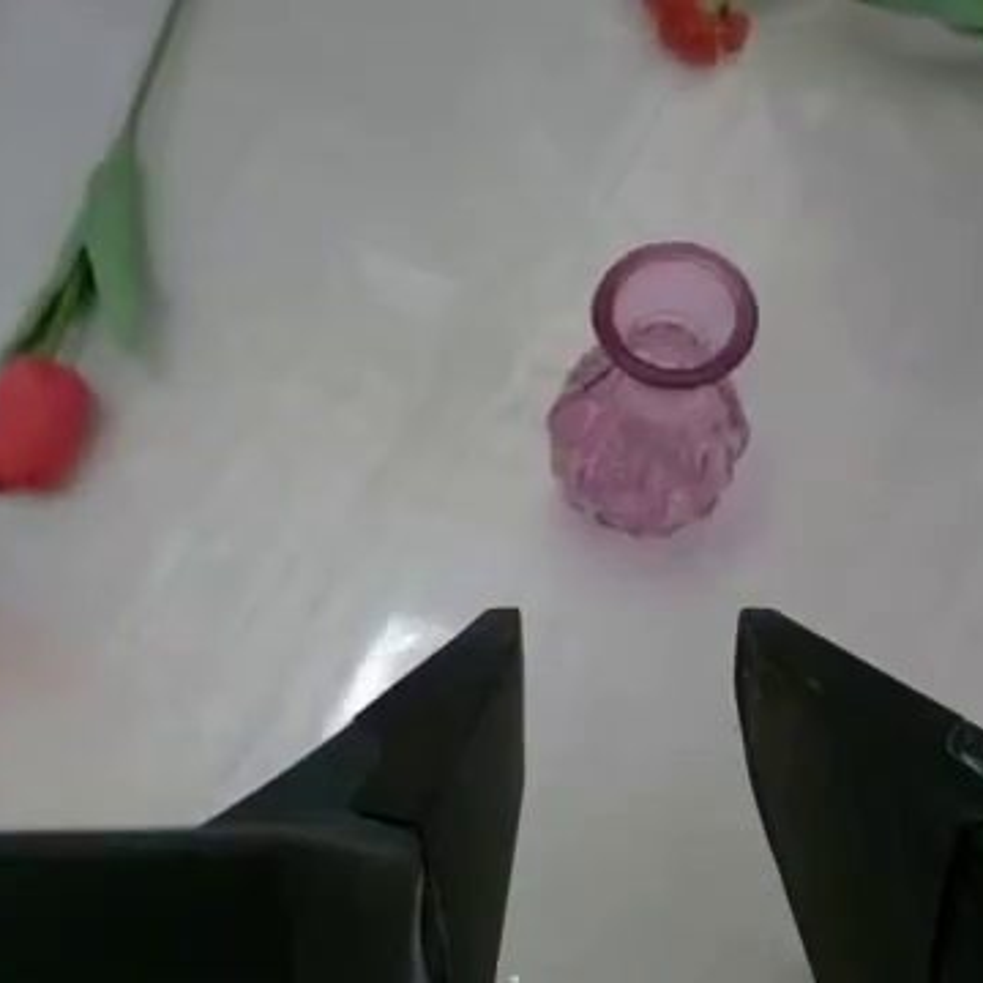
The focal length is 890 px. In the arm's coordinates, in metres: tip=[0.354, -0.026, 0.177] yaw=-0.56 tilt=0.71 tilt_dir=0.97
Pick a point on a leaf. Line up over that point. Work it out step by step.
Leaf: pixel (113, 228)
Going straight down, the gripper lands at: (564, 764)
Gap right in the image: about -0.166 m
Gap up in the image: about 0.187 m
Image right, in the arm's axes = (cos(yaw), sin(yaw)) = (cos(-0.56), sin(-0.56)) = (0.847, -0.531)
Image up, in the arm's axes = (-sin(yaw), cos(yaw)) = (0.531, 0.847)
Move = gap right * image right + gap up * image up = -0.166 * (0.847, -0.531) + 0.187 * (0.531, 0.847) = (-0.041, 0.247) m
Goal = tip + move = (0.354, -0.026) + (-0.041, 0.247) = (0.313, 0.221) m
Length of the move = sqrt((-0.041)^2 + 0.247^2) = 0.250 m
Lined up before moving (within 0.02 m)? 0.250 >= 0.02, so no
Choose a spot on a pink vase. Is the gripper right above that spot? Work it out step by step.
Pink vase: pixel (645, 421)
Going straight down, the gripper lands at: (564, 764)
Gap right in the image: about 0.019 m
Gap up in the image: about 0.081 m
Image right, in the arm's axes = (cos(yaw), sin(yaw)) = (cos(-0.56), sin(-0.56)) = (0.847, -0.531)
Image up, in the arm's axes = (-sin(yaw), cos(yaw)) = (0.531, 0.847)
Move = gap right * image right + gap up * image up = 0.019 * (0.847, -0.531) + 0.081 * (0.531, 0.847) = (0.059, 0.059) m
Goal = tip + move = (0.354, -0.026) + (0.059, 0.059) = (0.413, 0.033) m
Length of the move = sqrt(0.059^2 + 0.059^2) = 0.083 m
Lined up (within 0.02 m)? 0.083 >= 0.02, so no
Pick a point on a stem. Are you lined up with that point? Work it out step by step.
Stem: pixel (148, 72)
Going straight down, the gripper lands at: (564, 764)
Gap right in the image: about -0.170 m
Gap up in the image: about 0.273 m
Image right, in the arm's axes = (cos(yaw), sin(yaw)) = (cos(-0.56), sin(-0.56)) = (0.847, -0.531)
Image up, in the arm's axes = (-sin(yaw), cos(yaw)) = (0.531, 0.847)
Move = gap right * image right + gap up * image up = -0.170 * (0.847, -0.531) + 0.273 * (0.531, 0.847) = (0.001, 0.322) m
Goal = tip + move = (0.354, -0.026) + (0.001, 0.322) = (0.355, 0.296) m
Length of the move = sqrt(0.001^2 + 0.322^2) = 0.322 m
Lined up (within 0.02 m)? 0.322 >= 0.02, so no
